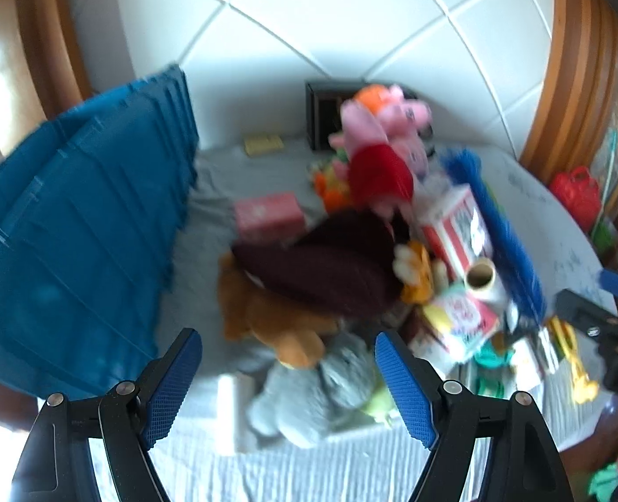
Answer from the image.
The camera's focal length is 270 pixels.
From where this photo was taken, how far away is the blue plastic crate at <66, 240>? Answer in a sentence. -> Seen from the camera, the blue plastic crate at <66, 240> lies at a depth of 0.143 metres.
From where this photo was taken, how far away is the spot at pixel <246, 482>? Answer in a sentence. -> Seen from the camera, the spot at pixel <246, 482> lies at a depth of 0.238 metres.
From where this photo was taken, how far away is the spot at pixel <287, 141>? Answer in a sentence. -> Seen from the camera, the spot at pixel <287, 141> lies at a depth of 0.742 metres.
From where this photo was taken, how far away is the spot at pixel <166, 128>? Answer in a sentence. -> Seen from the camera, the spot at pixel <166, 128> lies at a depth of 0.340 metres.
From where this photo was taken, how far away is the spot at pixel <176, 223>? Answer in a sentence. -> Seen from the camera, the spot at pixel <176, 223> lies at a depth of 0.376 metres.
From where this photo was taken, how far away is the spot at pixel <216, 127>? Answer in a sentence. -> Seen from the camera, the spot at pixel <216, 127> lies at a depth of 0.713 metres.
